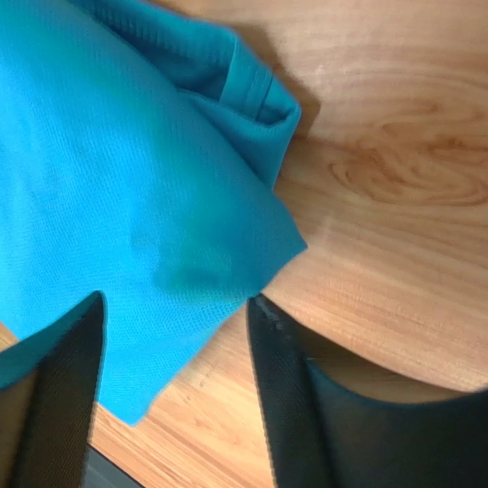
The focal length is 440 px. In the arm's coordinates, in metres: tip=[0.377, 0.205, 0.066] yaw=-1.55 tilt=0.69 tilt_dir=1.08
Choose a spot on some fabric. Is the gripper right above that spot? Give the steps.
Fabric: pixel (94, 117)
Spot straight below the gripper: (198, 276)
Gap right in the image ≈ -0.043 m
Gap up in the image ≈ 0.051 m
Image right, in the arm's axes = (cos(yaw), sin(yaw)) = (cos(-1.55), sin(-1.55)) = (0.021, -1.000)
Image up, in the arm's axes = (-sin(yaw), cos(yaw)) = (1.000, 0.021)
Move = gap right × image right + gap up × image up = -0.043 × (0.021, -1.000) + 0.051 × (1.000, 0.021) = (0.050, 0.044) m
Goal = tip + move = (0.377, 0.205) + (0.050, 0.044) = (0.427, 0.249) m
Distance to move = √(0.050² + 0.044²) = 0.067 m
Lined up (within 0.02 m)? 0.067 ≥ 0.02, so no
